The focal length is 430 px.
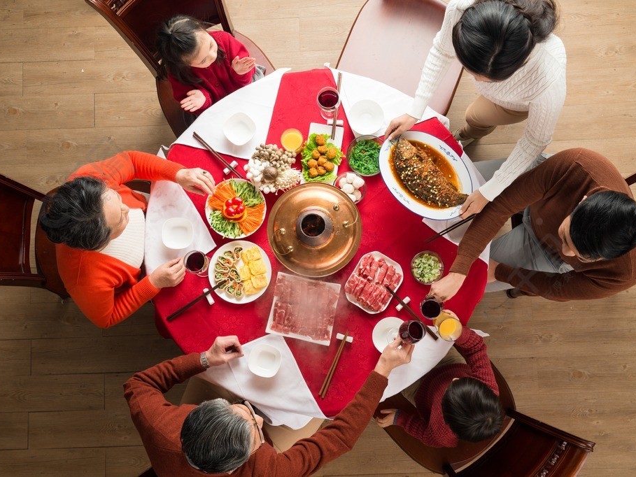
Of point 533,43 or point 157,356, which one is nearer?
point 533,43

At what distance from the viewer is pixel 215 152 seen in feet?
6.18

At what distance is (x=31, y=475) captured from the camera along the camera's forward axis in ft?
8.77

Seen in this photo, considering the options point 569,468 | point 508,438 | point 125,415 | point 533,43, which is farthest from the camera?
point 125,415

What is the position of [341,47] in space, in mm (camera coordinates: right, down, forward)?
(166, -1344, 3031)

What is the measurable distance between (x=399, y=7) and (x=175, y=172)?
4.99ft

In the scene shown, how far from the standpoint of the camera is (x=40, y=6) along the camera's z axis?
3.00 m

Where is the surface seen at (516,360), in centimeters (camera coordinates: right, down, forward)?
(129, 79, 282)

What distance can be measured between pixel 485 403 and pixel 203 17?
223 centimetres

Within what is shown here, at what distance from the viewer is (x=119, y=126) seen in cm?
295

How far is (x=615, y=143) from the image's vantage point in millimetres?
2963

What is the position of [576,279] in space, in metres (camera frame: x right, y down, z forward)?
(1.16, 0.18, 1.95)

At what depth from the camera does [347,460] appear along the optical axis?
270 cm

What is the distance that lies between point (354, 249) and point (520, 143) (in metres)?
0.84

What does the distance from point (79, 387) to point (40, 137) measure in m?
1.72

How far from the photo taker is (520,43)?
1.38 m

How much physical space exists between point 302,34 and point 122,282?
2130 mm

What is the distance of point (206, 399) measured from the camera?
2.09 meters

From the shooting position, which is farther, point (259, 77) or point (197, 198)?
point (259, 77)

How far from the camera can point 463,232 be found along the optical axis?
1.92 metres

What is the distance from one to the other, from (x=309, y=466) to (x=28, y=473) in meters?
2.13

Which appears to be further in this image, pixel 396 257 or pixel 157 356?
pixel 157 356

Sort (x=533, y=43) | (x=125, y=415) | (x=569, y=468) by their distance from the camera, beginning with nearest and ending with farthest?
(x=533, y=43) → (x=569, y=468) → (x=125, y=415)
